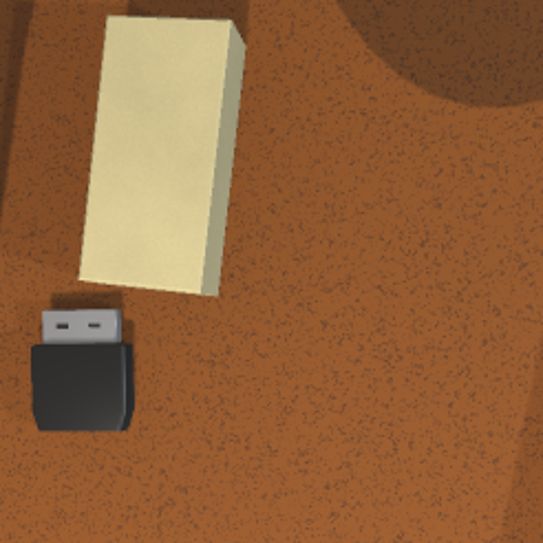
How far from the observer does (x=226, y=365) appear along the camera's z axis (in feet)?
0.725

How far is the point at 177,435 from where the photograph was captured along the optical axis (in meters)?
0.222

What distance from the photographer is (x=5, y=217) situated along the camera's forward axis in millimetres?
236

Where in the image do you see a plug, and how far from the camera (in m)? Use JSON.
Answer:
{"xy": [82, 371], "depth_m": 0.219}

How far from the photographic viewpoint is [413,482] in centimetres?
21.0

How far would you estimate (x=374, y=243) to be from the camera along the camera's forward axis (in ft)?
0.711

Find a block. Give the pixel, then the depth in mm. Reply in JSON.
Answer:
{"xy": [162, 153], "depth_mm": 207}
